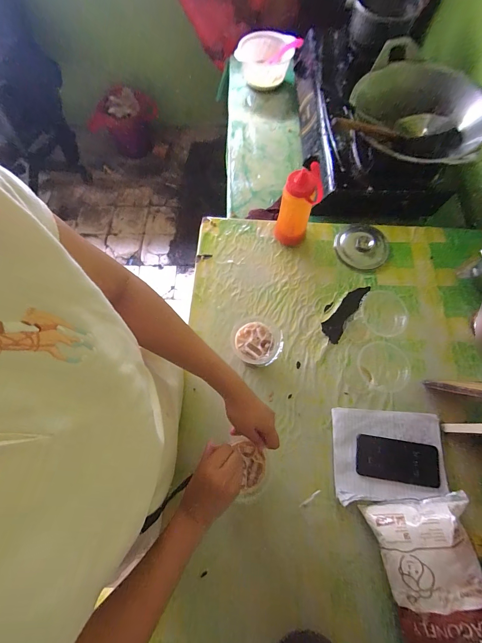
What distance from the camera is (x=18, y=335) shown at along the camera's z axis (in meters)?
0.179

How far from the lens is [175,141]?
68.81 inches

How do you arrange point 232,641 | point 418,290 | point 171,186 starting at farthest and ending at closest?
point 171,186
point 418,290
point 232,641

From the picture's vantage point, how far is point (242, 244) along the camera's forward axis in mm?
734

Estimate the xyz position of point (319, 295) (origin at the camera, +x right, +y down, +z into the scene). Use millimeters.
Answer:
(187, -63, 683)

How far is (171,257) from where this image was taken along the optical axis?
1.589 m

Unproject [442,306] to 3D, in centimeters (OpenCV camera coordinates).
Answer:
(47.4, -3.6, 67.1)

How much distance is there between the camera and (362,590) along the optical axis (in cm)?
49.6

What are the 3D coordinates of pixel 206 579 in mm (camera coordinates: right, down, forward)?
(-60, 451, 499)

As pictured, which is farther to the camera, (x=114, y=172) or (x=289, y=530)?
(x=114, y=172)

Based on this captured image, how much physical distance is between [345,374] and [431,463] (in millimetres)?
224

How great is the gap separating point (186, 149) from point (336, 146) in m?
1.263

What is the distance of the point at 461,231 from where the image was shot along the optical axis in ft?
2.357

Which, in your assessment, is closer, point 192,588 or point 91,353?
point 91,353

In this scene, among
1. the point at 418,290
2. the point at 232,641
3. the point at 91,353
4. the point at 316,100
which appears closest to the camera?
the point at 91,353

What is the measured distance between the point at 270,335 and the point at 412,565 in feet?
1.396

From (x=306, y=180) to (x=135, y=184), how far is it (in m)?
1.609

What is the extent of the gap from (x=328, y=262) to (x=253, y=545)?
24.47 inches

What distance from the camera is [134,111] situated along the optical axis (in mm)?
1679

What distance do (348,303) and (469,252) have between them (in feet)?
1.049

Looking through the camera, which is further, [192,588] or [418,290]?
[418,290]

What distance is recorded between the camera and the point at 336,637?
0.467 meters

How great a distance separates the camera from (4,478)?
6.09 inches
